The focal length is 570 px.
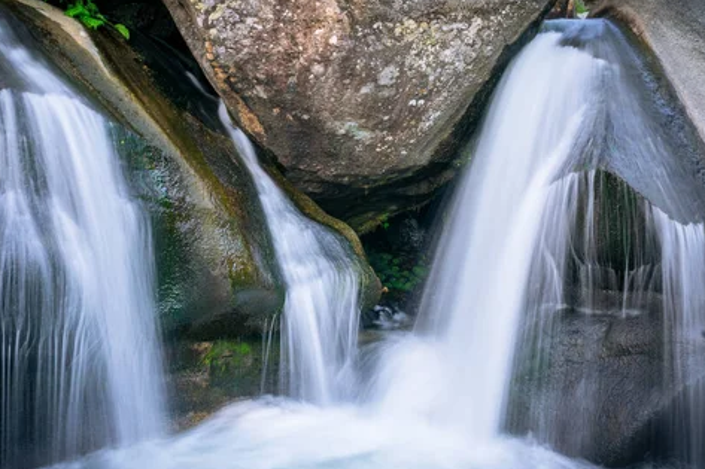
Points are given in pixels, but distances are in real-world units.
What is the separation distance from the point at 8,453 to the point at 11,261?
121 cm

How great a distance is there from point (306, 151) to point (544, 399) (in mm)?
2697

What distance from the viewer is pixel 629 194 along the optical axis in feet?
12.7

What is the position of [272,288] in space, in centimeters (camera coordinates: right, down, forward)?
(-60, 40, 421)

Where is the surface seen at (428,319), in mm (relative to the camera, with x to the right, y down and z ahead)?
(722, 810, 5431)

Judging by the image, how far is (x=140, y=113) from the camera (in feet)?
13.1

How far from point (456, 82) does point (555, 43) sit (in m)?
1.31

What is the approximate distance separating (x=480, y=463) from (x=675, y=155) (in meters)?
2.68

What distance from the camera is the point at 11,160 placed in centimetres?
344

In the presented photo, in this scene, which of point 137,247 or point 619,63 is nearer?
point 137,247

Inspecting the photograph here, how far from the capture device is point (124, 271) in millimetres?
3782

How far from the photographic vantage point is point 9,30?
3821 mm

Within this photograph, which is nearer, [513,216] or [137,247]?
[137,247]

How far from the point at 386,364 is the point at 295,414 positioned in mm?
914

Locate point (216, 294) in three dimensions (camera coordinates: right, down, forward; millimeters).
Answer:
(-958, 421, 3987)

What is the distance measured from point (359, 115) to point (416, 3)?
3.17 feet

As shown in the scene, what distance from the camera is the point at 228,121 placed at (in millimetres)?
4962

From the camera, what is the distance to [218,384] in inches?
169

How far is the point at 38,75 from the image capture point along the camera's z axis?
373 centimetres

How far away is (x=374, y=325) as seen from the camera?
5665 millimetres
